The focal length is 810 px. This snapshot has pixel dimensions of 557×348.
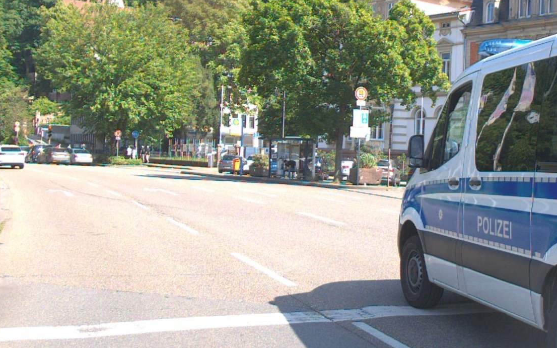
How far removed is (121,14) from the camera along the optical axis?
245 ft

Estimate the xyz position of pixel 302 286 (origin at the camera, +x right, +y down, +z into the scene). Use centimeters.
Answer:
(27, 122, 937)

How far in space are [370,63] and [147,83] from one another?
136 feet

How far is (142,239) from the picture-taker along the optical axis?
14.1m

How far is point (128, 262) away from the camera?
11165 mm

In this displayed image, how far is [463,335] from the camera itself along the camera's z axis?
6868 mm

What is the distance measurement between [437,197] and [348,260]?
4.00 metres

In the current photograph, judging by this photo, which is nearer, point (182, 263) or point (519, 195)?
point (519, 195)

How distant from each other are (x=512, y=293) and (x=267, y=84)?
36.0m

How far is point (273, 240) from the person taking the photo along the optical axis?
14086mm

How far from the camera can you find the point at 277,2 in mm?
43487

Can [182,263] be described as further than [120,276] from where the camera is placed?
Yes

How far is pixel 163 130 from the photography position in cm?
7722

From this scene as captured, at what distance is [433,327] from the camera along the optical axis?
23.7ft

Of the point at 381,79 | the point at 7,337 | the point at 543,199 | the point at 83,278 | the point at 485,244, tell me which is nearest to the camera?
the point at 543,199

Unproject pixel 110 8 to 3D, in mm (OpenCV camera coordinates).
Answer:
(-15330, -14434, 75240)

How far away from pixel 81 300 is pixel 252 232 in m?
7.09

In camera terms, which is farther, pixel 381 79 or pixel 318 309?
pixel 381 79

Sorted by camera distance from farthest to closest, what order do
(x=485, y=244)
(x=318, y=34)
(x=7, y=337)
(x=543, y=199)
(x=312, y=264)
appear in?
(x=318, y=34) > (x=312, y=264) > (x=7, y=337) > (x=485, y=244) > (x=543, y=199)

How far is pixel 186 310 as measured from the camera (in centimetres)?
806

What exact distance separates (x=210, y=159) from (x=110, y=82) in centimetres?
1143

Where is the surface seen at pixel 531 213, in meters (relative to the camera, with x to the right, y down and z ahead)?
(1.80, 0.27, 5.71)

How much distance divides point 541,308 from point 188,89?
239 ft
